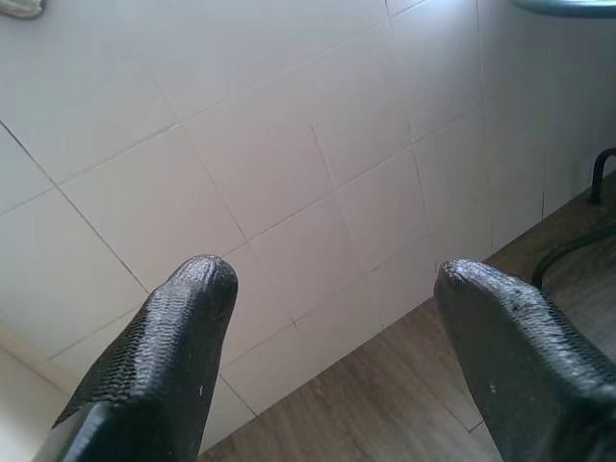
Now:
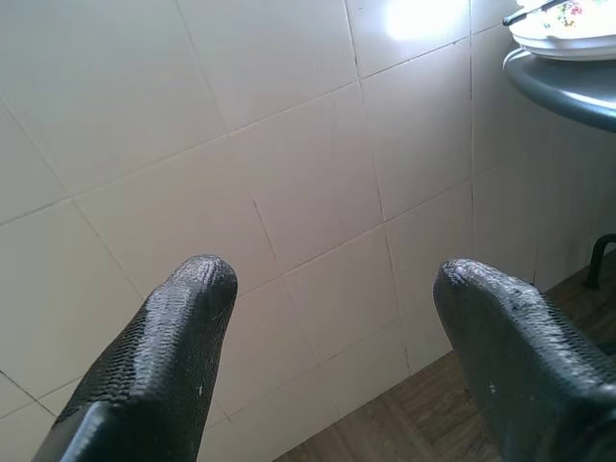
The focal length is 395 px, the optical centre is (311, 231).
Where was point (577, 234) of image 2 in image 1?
[579, 155]
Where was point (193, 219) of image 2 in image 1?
[266, 141]
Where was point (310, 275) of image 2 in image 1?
[355, 192]
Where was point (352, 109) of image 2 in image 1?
[384, 44]
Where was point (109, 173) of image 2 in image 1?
[206, 101]
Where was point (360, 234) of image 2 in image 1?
[394, 154]
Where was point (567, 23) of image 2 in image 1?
out of view
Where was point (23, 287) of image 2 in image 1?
[145, 198]
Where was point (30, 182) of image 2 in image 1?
[152, 109]
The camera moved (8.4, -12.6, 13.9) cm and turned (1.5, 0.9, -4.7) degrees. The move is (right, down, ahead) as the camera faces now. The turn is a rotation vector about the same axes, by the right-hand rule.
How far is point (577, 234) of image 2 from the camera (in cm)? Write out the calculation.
In image 1: (579, 155)
Lens distortion: small
Without the rotation = (579, 155) rotated by (-1.5, -0.9, 4.7) degrees = (574, 188)
Parallax in y = 188 - 234 = -46 px
Pixels from centre = 188 - 231 = -43 px
Depth = (focal length * move down - pixels from centre * move ahead) / parallax = (395 * (-12.6) - (-43) * 13.9) / (-46) = (-4977 - (-597.7)) / (-46) = -4379.3 / (-46) = 95.2 cm
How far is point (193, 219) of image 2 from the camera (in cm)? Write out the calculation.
In image 1: (266, 141)
Lens distortion: small
Without the rotation = (266, 141) rotated by (-1.5, -0.9, 4.7) degrees = (267, 148)
Parallax in x = 267 - 193 = 74 px
Pixels from centre = 267 - 311 = -44 px
Depth = (focal length * move right - pixels from centre * move ahead) / parallax = (395 * 8.4 - (-44) * 13.9) / 74 = (3318 - (-611.6)) / 74 = 3929.6 / 74 = 53.1 cm
